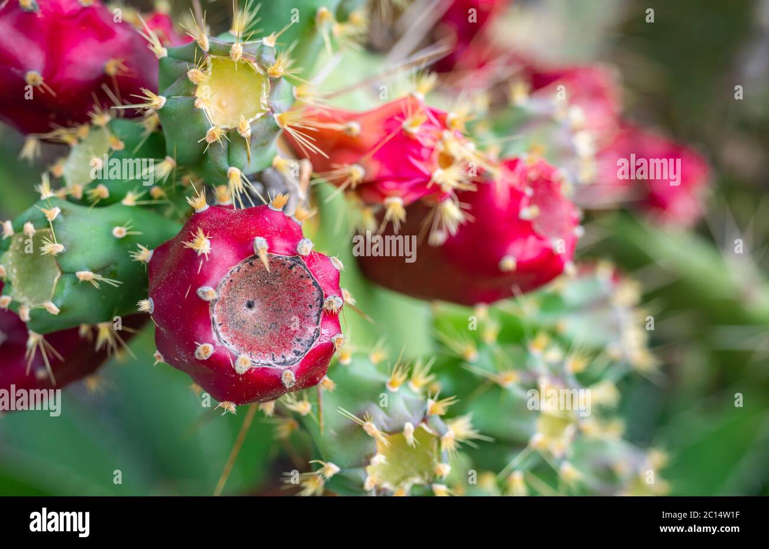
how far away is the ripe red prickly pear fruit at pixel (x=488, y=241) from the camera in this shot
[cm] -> 25.4
